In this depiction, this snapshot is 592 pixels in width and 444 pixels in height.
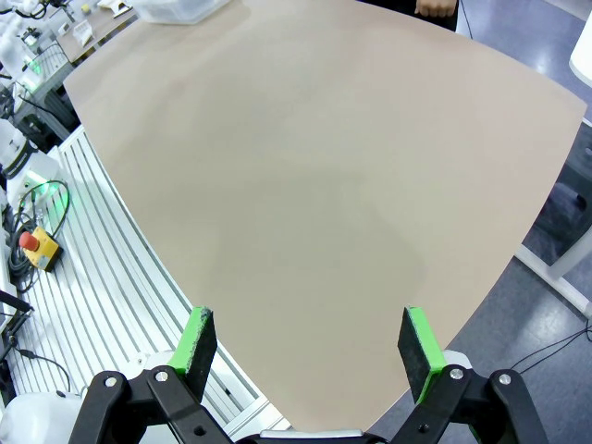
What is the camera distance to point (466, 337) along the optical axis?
1.02 metres

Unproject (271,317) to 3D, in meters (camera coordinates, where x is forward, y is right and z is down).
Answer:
(0.328, -0.026, 0.089)

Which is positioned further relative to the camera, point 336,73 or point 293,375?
point 336,73

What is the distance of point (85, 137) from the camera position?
2.825 ft

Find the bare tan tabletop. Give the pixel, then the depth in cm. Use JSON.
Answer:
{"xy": [315, 166], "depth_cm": 40.0}

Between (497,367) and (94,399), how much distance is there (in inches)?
48.23

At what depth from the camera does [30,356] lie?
54.2cm

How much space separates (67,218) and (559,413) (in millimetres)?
1672

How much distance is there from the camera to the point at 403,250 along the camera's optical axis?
12.89 inches

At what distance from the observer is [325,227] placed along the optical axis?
0.36 metres

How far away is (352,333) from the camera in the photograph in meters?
0.30

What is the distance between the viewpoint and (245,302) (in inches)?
13.45

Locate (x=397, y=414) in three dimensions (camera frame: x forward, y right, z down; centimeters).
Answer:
(97.1, 33.4, 62.3)

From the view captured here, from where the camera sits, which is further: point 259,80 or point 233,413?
point 259,80

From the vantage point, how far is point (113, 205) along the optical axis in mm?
675

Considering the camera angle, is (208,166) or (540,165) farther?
(208,166)

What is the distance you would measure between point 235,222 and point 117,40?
2.897 ft

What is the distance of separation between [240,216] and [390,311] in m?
0.20
